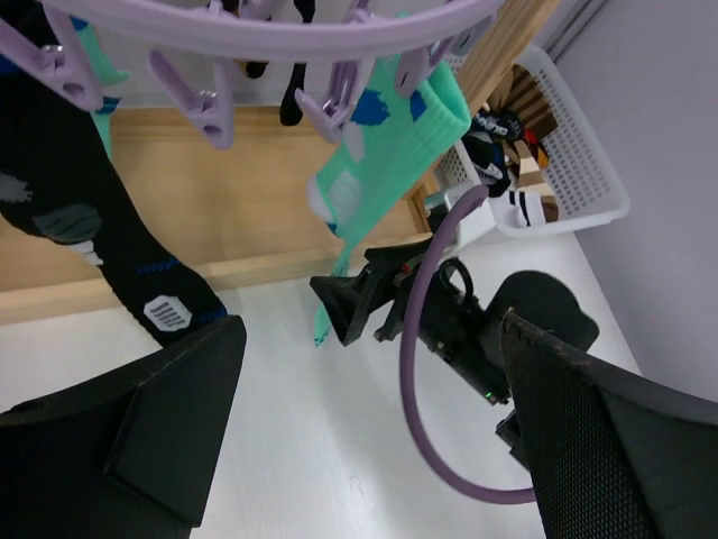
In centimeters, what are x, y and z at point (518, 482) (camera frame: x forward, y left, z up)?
(54.3, -19.2, -26.5)

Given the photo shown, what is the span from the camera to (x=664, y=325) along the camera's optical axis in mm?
677

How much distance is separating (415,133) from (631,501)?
9.36 inches

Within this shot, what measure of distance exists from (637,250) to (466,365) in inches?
20.00

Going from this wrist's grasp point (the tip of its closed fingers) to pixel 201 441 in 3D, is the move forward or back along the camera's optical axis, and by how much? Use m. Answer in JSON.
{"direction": "back", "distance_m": 0.035}

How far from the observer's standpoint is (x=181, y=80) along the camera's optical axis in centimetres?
18.9

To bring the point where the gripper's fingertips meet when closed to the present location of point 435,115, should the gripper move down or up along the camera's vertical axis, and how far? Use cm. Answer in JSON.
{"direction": "up", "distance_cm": 11.0}

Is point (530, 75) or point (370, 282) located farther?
point (530, 75)

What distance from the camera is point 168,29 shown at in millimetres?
156

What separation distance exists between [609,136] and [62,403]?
821mm

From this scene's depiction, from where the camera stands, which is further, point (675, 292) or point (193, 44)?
point (675, 292)

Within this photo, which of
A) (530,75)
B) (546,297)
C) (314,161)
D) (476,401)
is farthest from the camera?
(530,75)

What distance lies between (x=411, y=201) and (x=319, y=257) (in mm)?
198

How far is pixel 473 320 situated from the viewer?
358 mm

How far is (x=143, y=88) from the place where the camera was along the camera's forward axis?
600 millimetres

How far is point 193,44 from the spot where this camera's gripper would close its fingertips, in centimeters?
12.2

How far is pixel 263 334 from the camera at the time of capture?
20.58 inches

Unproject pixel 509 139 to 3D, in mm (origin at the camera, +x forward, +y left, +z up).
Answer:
(701, -233, 209)

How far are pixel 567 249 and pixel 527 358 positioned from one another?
671mm

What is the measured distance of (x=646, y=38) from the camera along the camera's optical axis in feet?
2.094

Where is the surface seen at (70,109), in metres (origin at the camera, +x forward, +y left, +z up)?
(0.256, 0.174, 0.095)

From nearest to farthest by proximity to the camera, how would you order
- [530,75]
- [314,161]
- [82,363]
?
1. [82,363]
2. [314,161]
3. [530,75]

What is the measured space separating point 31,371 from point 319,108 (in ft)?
1.400

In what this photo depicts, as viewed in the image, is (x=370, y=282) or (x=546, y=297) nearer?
(x=546, y=297)

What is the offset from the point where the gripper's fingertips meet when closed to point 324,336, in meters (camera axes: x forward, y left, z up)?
(0.350, 0.046, -0.056)

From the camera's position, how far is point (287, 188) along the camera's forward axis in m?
0.608

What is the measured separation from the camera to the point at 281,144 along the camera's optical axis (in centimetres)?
63.3
